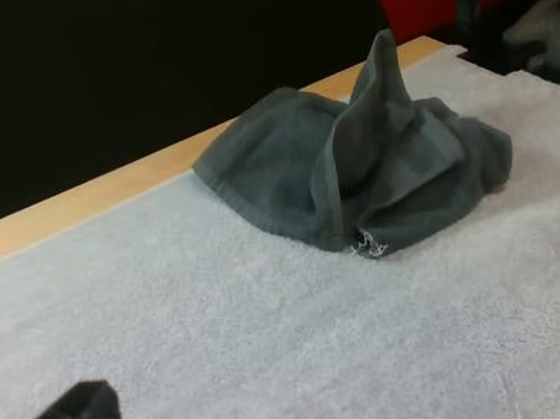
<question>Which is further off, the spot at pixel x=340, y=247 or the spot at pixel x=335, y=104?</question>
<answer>the spot at pixel x=335, y=104</answer>
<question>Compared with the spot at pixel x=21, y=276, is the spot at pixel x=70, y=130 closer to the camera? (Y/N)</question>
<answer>N</answer>
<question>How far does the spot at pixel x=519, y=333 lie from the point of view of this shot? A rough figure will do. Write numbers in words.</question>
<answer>fifty-seven centimetres</answer>
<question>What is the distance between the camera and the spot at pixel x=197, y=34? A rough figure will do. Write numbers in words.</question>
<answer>ninety-two centimetres</answer>
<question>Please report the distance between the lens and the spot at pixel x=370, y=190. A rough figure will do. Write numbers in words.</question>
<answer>sixty-eight centimetres</answer>
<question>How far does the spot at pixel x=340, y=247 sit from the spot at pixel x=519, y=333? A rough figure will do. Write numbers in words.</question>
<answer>fifteen centimetres</answer>
